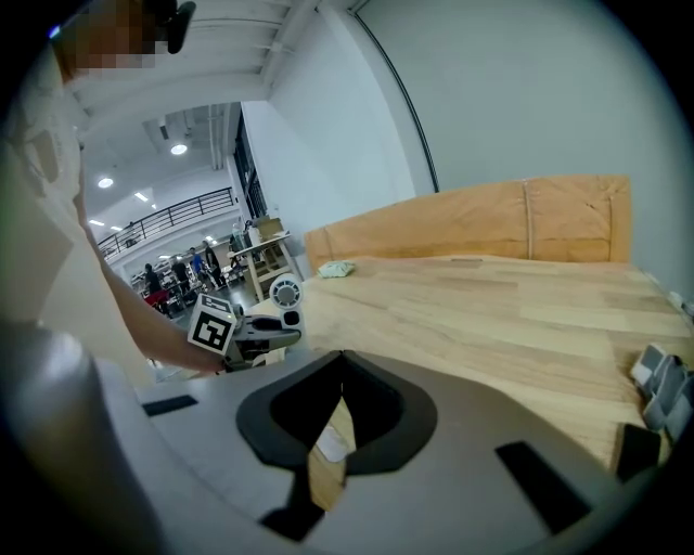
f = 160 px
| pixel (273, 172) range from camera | 1.79 meters. |
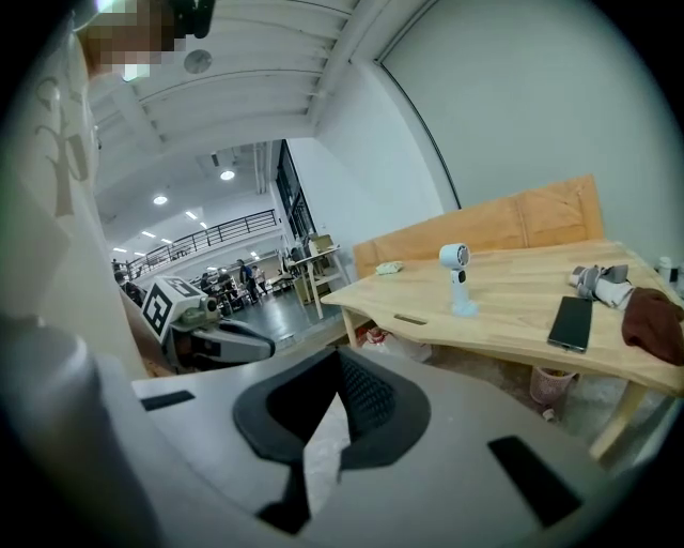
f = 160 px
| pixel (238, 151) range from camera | 4.01 meters. |
